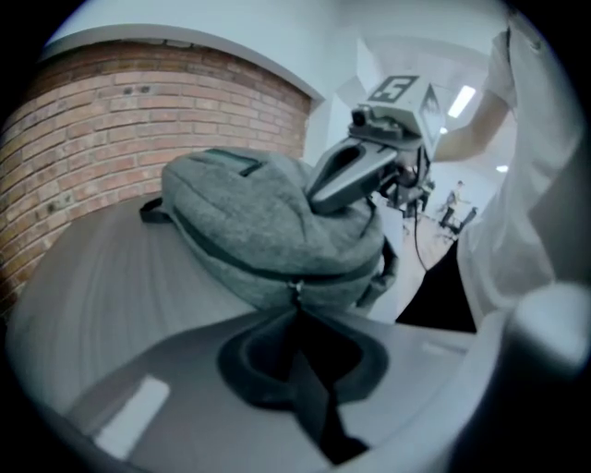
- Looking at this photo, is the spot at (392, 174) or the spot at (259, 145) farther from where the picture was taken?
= spot at (259, 145)
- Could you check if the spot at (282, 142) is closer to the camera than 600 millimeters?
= no
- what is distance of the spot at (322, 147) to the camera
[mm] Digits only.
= 923
